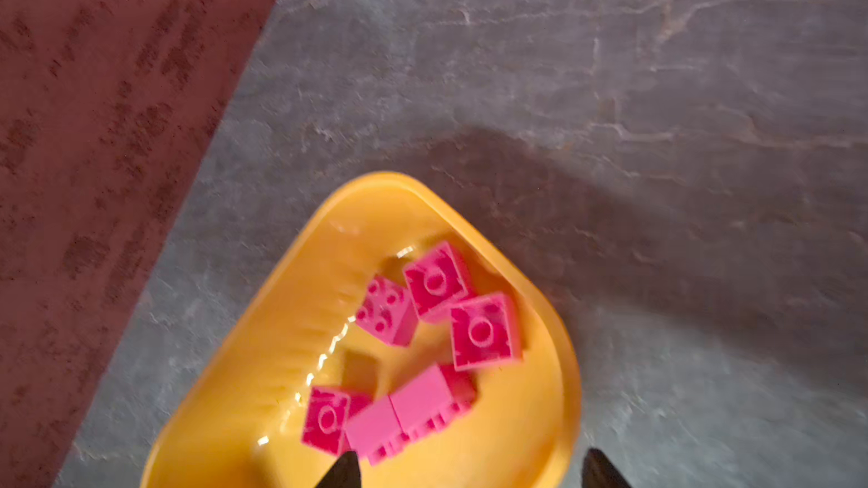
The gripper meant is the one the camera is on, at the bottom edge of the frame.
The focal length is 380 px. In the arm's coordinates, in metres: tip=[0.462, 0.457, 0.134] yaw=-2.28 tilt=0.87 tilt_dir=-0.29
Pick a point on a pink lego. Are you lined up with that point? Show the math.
Pink lego: at (484, 330)
Spot straight below the gripper: (552, 432)
Offset right in the picture ≈ -0.026 m
Offset up in the picture ≈ 0.046 m
Picture right, in the arm's axes = (cos(yaw), sin(yaw)) = (cos(-2.28), sin(-2.28)) = (-0.651, -0.759)
Picture up, in the arm's axes = (-sin(yaw), cos(yaw)) = (0.759, -0.651)
Move = offset right × picture right + offset up × picture up = -0.026 × (-0.651, -0.759) + 0.046 × (0.759, -0.651) = (0.052, -0.010) m
Target = tip + move = (0.462, 0.457) + (0.052, -0.010) = (0.514, 0.447) m
Distance to move = √(0.052² + (-0.010)²) = 0.053 m
Lined up (within 0.02 m)? 0.053 ≥ 0.02, so no
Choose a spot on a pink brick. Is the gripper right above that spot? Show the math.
Pink brick: at (384, 314)
Spot straight below the gripper: (552, 432)
Offset right in the picture ≈ -0.088 m
Offset up in the picture ≈ 0.058 m
Picture right, in the arm's axes = (cos(yaw), sin(yaw)) = (cos(-2.28), sin(-2.28)) = (-0.651, -0.759)
Picture up, in the arm's axes = (-sin(yaw), cos(yaw)) = (0.759, -0.651)
Move = offset right × picture right + offset up × picture up = -0.088 × (-0.651, -0.759) + 0.058 × (0.759, -0.651) = (0.101, 0.029) m
Target = tip + move = (0.462, 0.457) + (0.101, 0.029) = (0.563, 0.486) m
Distance to move = √(0.101² + 0.029²) = 0.105 m
Lined up (within 0.02 m)? 0.105 ≥ 0.02, so no
